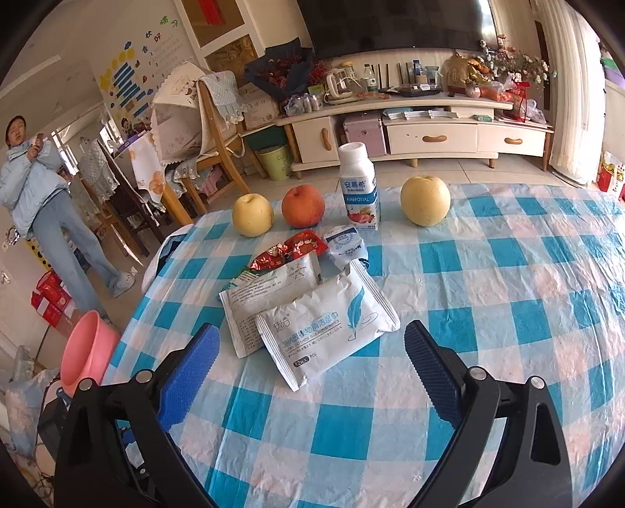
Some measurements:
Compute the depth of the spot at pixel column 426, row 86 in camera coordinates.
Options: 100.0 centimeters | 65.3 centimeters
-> 100.0 centimeters
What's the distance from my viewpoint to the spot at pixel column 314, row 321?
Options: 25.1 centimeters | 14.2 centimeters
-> 25.1 centimeters
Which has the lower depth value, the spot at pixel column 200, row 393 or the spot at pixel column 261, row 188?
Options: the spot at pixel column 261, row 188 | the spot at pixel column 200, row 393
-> the spot at pixel column 200, row 393
